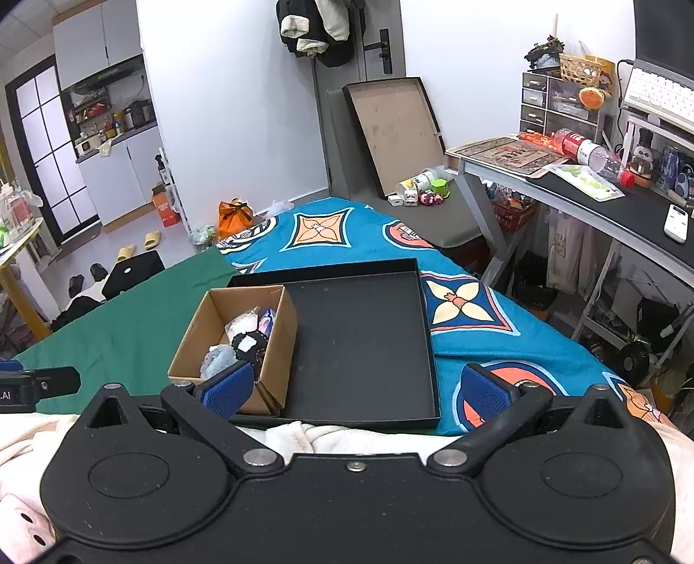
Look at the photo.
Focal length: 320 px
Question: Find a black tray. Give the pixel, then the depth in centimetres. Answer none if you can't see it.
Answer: <364, 337>, 53.5 cm

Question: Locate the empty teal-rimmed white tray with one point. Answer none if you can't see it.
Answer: none

